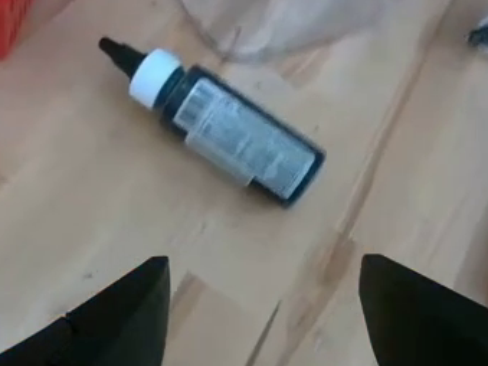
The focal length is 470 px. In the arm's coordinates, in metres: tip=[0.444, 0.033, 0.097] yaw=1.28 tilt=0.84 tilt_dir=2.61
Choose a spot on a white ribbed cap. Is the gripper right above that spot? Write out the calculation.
White ribbed cap: at (159, 65)
Going straight down, the gripper lands at: (191, 347)
Offset right in the picture ≈ -0.027 m
Offset up in the picture ≈ 0.118 m
Picture right, in the arm's axes = (cos(yaw), sin(yaw)) = (cos(1.28), sin(1.28)) = (0.287, 0.958)
Picture up, in the arm's axes = (-sin(yaw), cos(yaw)) = (-0.958, 0.287)
Move = offset right × picture right + offset up × picture up = -0.027 × (0.287, 0.958) + 0.118 × (-0.958, 0.287) = (-0.121, 0.008) m
New position = tip + move = (0.444, 0.033) + (-0.121, 0.008) = (0.323, 0.041) m
Length of the move = √((-0.121)² + 0.008²) = 0.121 m
Lined up (within 0.02 m)? 0.121 ≥ 0.02, so no
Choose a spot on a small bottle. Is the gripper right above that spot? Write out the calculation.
Small bottle: at (271, 159)
Going straight down, the gripper lands at: (191, 347)
Offset right in the picture ≈ 0.027 m
Offset up in the picture ≈ 0.079 m
Picture right, in the arm's axes = (cos(yaw), sin(yaw)) = (cos(1.28), sin(1.28)) = (0.287, 0.958)
Picture up, in the arm's axes = (-sin(yaw), cos(yaw)) = (-0.958, 0.287)
Move = offset right × picture right + offset up × picture up = 0.027 × (0.287, 0.958) + 0.079 × (-0.958, 0.287) = (-0.068, 0.049) m
New position = tip + move = (0.444, 0.033) + (-0.068, 0.049) = (0.376, 0.082) m
Length of the move = √((-0.068)² + 0.049²) = 0.084 m
Lined up (within 0.02 m)? 0.084 ≥ 0.02, so no
